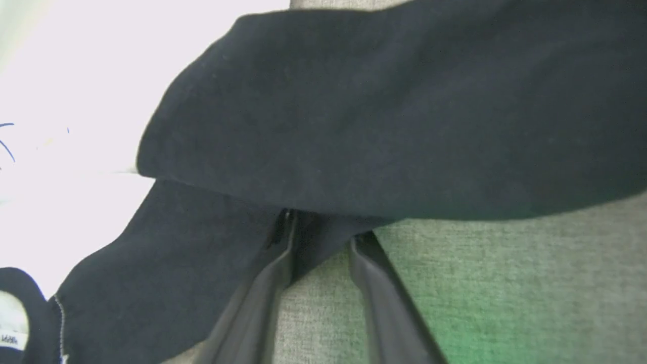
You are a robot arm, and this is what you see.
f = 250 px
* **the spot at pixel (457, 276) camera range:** 8.5 cm
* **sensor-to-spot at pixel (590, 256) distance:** 7.7 cm
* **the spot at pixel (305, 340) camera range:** 9.3 cm
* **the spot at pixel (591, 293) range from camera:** 7.5 cm
